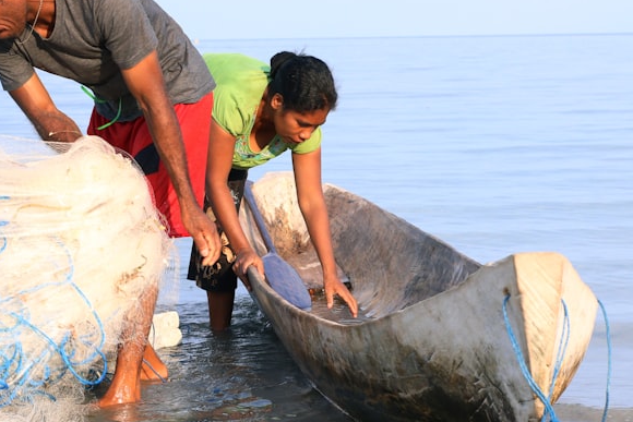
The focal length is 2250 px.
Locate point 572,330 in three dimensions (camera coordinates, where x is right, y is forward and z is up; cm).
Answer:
(62, 547, -29)

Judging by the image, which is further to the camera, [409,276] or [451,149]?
[451,149]

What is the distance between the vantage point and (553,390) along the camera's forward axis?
5670 mm

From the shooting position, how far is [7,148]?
277 inches

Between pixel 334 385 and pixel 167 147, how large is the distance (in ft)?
3.10

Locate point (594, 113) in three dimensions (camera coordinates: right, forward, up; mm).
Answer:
(4389, 35601, 1535)

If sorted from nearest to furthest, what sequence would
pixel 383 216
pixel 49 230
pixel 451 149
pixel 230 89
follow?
pixel 49 230 < pixel 230 89 < pixel 383 216 < pixel 451 149

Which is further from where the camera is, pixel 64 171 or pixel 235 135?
pixel 235 135

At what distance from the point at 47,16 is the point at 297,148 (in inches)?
69.9

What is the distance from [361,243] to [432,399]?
4.86 metres

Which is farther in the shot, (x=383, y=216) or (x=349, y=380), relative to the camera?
(x=383, y=216)

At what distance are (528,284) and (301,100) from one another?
8.21ft

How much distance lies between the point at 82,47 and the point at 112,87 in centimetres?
71

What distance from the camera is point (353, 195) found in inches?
465

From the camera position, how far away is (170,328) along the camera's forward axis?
1030 cm

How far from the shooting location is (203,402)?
844 centimetres

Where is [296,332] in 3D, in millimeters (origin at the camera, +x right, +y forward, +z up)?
(-68, 7601, -409)

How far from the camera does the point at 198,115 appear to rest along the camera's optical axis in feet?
27.1

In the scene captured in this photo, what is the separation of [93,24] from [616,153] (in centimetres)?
1886

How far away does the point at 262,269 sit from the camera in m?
8.67

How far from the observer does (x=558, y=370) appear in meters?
5.54

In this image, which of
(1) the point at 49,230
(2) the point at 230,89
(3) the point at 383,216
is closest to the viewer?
(1) the point at 49,230

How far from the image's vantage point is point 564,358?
5.53 metres
